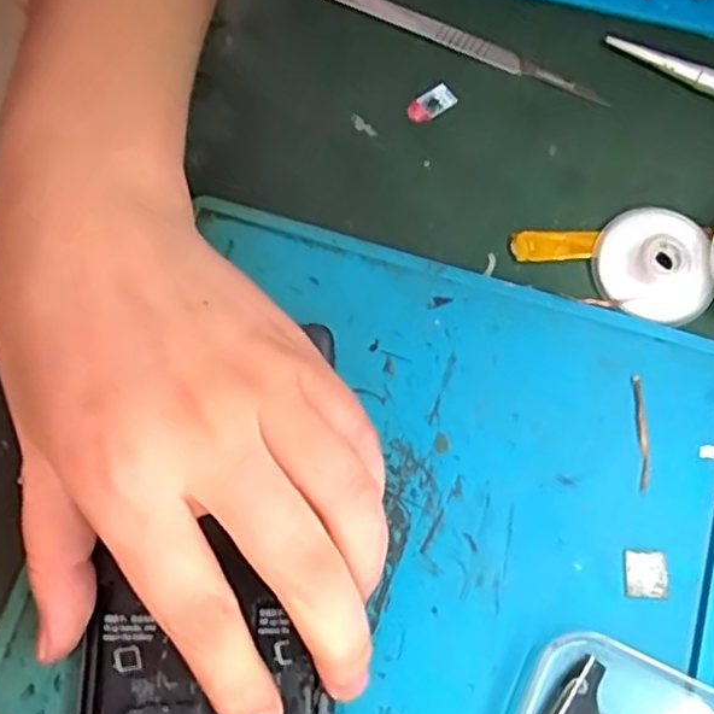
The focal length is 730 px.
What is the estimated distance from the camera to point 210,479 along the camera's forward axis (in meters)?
0.188

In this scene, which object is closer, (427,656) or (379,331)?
(427,656)

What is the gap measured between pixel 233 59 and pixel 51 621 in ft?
0.728

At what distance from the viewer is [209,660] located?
7.57 inches

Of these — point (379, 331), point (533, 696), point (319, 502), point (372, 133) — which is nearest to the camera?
point (319, 502)

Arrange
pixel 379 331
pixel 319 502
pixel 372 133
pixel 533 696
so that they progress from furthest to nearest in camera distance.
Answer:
pixel 372 133, pixel 379 331, pixel 533 696, pixel 319 502

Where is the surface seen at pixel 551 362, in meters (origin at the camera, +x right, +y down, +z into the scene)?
(0.068, 0.002, 0.252)

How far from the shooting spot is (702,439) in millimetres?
241

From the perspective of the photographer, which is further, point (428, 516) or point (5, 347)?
point (428, 516)

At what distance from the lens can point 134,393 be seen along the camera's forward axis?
0.188 meters

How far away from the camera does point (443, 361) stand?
25.4 cm

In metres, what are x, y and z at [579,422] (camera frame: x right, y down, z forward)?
(0.076, 0.022, 0.246)

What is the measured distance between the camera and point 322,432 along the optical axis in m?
0.200

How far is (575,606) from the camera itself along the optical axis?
22.6 centimetres

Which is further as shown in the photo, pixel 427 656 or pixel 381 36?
pixel 381 36

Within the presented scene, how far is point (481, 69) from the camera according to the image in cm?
29.4

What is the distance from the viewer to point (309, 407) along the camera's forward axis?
0.203 meters

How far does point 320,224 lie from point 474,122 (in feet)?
0.248

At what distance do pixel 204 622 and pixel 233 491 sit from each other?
36mm

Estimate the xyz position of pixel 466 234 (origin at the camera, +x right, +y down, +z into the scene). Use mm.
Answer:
(41, -46, 275)

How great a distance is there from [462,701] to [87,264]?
0.168 meters

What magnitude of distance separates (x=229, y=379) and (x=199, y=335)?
1.5 centimetres

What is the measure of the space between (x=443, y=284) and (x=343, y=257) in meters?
0.038
